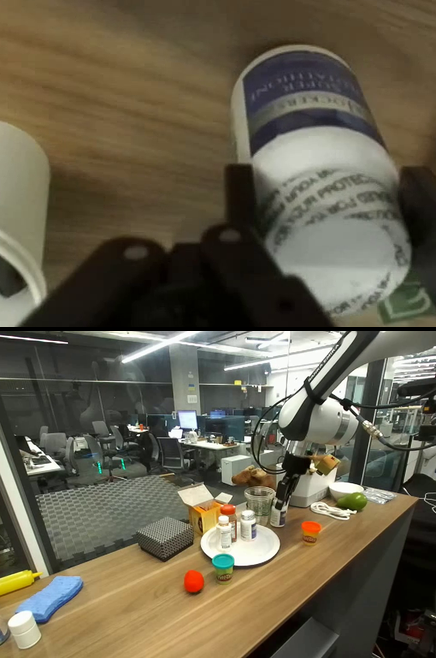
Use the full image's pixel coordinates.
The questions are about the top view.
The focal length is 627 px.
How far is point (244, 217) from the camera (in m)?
0.136
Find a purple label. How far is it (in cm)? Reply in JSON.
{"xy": [312, 98], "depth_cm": 18.6}
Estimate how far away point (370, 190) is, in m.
0.157
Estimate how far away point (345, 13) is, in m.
0.214
